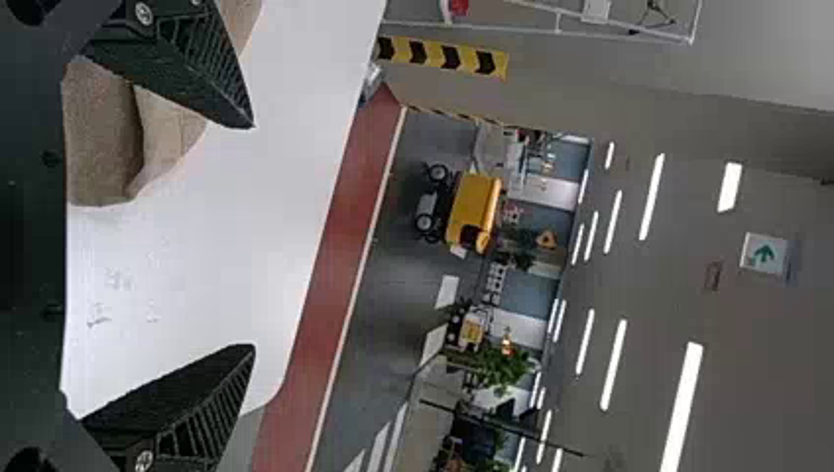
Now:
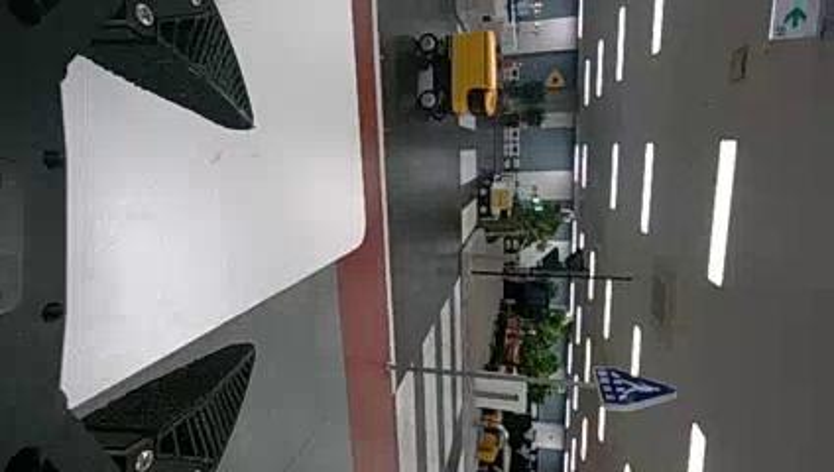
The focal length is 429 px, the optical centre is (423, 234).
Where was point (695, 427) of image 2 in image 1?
out of view
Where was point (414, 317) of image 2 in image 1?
[346, 435]
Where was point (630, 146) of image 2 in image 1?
[605, 316]
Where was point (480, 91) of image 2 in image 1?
[475, 229]
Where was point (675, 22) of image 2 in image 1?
[663, 219]
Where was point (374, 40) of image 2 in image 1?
[389, 158]
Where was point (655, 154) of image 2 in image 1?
[627, 332]
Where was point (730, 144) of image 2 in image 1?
[697, 348]
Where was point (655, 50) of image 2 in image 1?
[642, 237]
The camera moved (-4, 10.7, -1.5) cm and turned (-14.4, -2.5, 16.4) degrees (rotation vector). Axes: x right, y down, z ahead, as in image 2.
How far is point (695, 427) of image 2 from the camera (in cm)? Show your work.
In image 1: out of view, so can't triangulate
Depth by eye ≈ 420.6 cm
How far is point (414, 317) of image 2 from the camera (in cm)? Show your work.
In image 1: (346, 435)
Lens distortion: small
Corrected for the turn = (346, 435) rotated by (14.4, 2.5, -16.4) degrees = (411, 325)
Disparity in y = 325 - 317 = 8 px, too small to triangulate
Depth by eye ≈ 412.8 cm
